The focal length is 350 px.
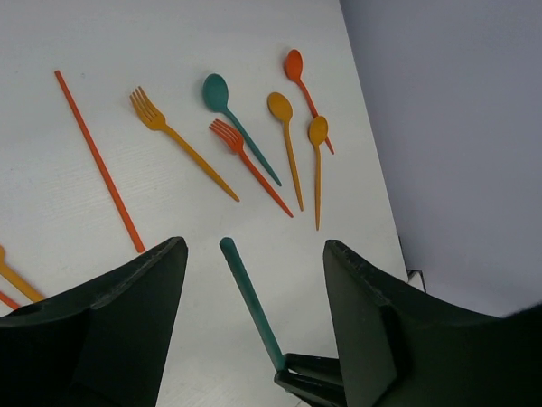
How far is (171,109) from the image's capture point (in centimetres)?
39.2

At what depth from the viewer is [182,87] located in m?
0.402

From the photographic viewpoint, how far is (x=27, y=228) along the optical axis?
0.295 metres

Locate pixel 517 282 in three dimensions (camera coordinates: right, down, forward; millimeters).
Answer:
(448, 144, 638)

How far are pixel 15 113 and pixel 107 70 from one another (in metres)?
0.094

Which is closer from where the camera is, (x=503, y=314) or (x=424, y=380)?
(x=424, y=380)

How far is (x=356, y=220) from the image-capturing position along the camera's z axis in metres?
0.622

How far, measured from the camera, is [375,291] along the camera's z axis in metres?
0.089

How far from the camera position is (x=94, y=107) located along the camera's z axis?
337mm

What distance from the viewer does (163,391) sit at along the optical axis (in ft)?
1.206

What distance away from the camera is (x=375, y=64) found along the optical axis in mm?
676

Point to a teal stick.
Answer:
(253, 303)

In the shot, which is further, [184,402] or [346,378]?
[184,402]

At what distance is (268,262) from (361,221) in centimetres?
23.1

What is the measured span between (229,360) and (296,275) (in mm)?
150

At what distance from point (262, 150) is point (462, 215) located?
0.424m

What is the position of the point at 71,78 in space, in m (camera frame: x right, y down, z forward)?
(-0.186, -0.116, 0.324)

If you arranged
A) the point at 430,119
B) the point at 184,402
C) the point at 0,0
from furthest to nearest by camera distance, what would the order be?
the point at 430,119 → the point at 184,402 → the point at 0,0
